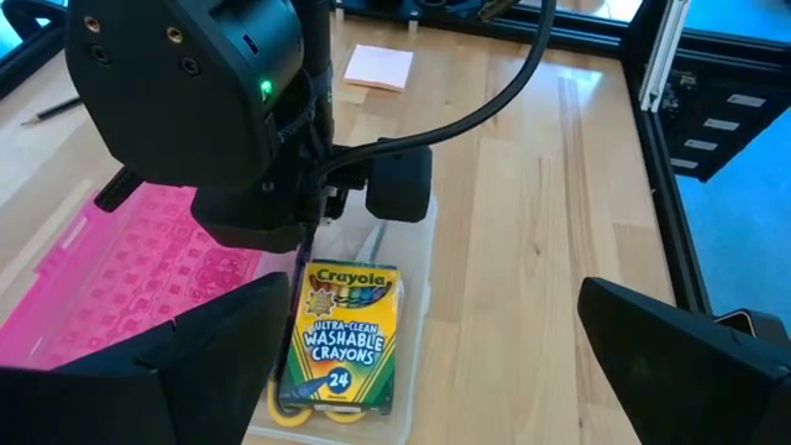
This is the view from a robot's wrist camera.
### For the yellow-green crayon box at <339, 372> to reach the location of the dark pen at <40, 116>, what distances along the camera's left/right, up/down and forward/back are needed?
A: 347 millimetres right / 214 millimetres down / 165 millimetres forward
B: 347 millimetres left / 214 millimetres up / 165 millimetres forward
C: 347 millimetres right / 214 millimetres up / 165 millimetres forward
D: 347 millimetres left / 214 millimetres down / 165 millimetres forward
B

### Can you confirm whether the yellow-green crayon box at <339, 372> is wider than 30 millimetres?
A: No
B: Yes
B

